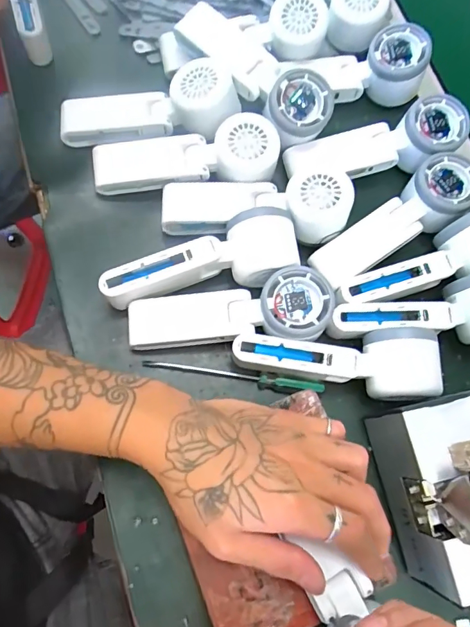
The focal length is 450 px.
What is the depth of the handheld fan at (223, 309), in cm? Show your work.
Edges: (128, 313), (335, 301)
True size ~ 17.1 cm
Apparent size = sqrt((335 - 128)**2 + (313 - 301)**2) = 207 px
Depth = focal length * true size / apparent size = 450 * 17.1 / 207 = 37.2 cm
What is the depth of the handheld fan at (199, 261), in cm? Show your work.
Edges: (111, 306), (294, 227)
True size ~ 16.8 cm
Apparent size = sqrt((294 - 111)**2 + (306 - 227)**2) = 199 px
Depth = focal length * true size / apparent size = 450 * 16.8 / 199 = 38.0 cm
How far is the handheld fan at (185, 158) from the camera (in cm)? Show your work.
Edges: (93, 162), (280, 144)
True size ~ 16.9 cm
Apparent size = sqrt((280 - 93)**2 + (162 - 144)**2) = 188 px
Depth = focal length * true size / apparent size = 450 * 16.9 / 188 = 40.5 cm
